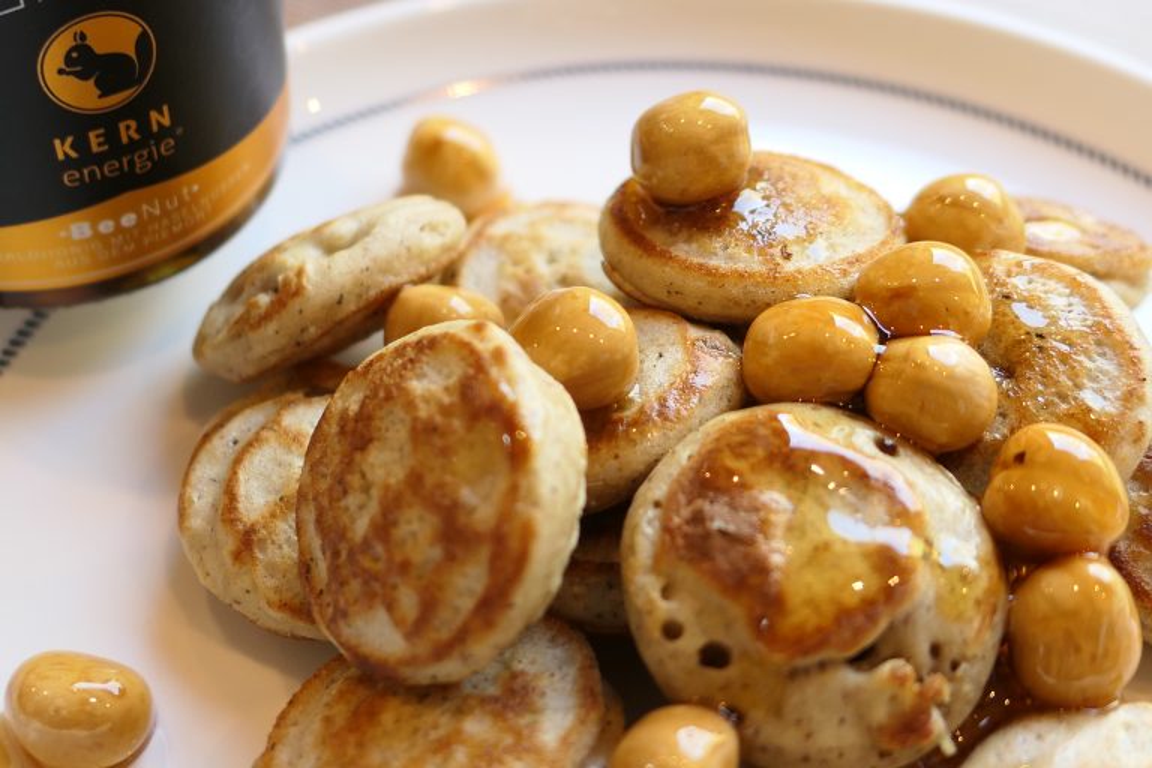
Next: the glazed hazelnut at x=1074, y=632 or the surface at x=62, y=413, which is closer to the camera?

the glazed hazelnut at x=1074, y=632

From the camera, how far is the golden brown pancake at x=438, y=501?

19.7 cm

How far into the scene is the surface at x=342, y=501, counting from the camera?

20.5 cm

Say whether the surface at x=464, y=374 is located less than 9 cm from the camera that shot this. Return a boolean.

false

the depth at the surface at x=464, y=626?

19.4 cm

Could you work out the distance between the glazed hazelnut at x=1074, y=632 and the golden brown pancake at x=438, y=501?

6.6 cm

